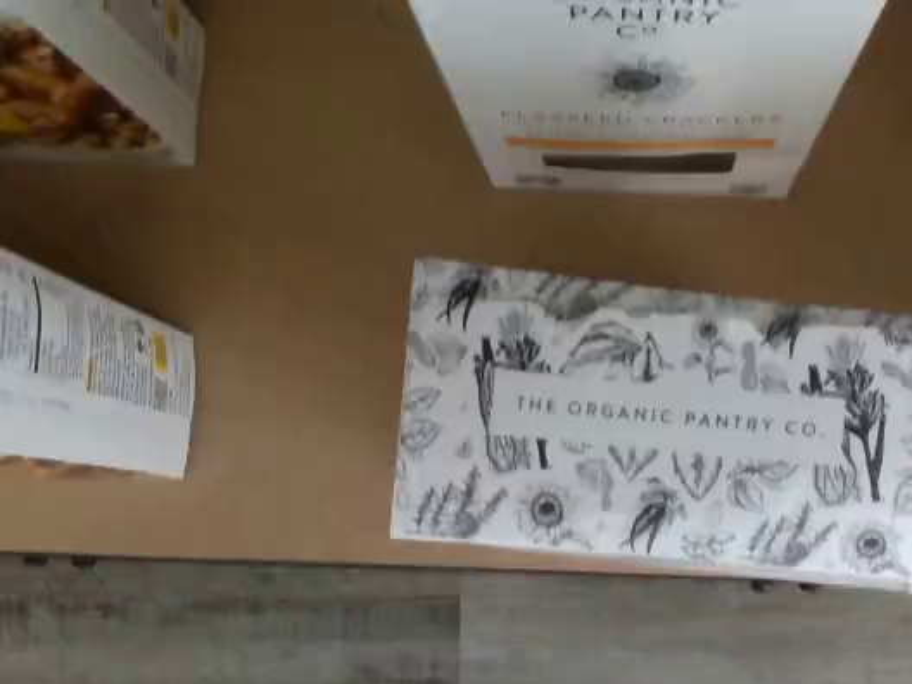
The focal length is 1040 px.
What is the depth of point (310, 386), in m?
0.420
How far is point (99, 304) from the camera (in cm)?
34.1
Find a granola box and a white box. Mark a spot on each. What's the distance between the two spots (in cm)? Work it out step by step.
Granola box: at (728, 436), depth ≈ 22.5 cm
White box: at (650, 95), depth ≈ 31.4 cm
Gap in the image plane ≈ 10.2 cm
Depth gap = 31.4 − 22.5 = 8.9 cm
Total distance = √(gap in the image plane² + depth gap²) = √(10.2² + 8.9²) = 13.5 cm
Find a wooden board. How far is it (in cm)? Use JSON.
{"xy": [339, 173], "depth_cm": 42.6}
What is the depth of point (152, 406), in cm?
38.0
